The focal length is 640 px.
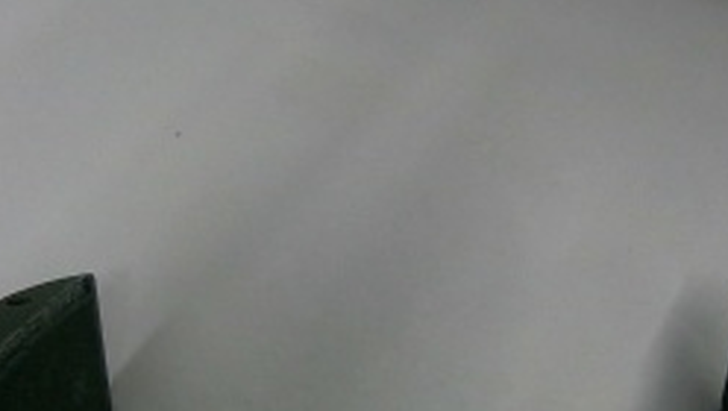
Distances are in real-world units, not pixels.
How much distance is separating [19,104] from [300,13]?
6.1 cm

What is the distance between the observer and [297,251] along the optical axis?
11.5 centimetres

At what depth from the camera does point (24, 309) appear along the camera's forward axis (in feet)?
0.242

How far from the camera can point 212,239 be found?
116mm

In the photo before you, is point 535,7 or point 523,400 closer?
point 523,400

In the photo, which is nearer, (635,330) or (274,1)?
(635,330)

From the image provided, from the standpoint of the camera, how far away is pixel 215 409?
0.331ft

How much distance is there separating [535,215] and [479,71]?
34 millimetres

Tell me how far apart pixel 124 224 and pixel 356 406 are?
2.15 inches

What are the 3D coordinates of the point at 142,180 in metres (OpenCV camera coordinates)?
(-0.042, -0.005, 0.122)

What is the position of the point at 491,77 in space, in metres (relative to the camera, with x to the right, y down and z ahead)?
(0.026, -0.026, 0.133)

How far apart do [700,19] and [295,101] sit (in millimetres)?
89

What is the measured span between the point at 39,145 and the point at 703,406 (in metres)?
0.128

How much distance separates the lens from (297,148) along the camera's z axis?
12.6cm

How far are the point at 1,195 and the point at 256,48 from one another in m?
0.058

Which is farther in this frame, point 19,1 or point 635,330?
point 19,1

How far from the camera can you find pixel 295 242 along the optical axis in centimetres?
11.6

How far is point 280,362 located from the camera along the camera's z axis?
0.344ft

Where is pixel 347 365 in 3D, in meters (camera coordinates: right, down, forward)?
(-0.003, 0.027, 0.105)

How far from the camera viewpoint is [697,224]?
11.7 centimetres

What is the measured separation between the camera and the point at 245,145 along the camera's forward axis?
12.6 cm
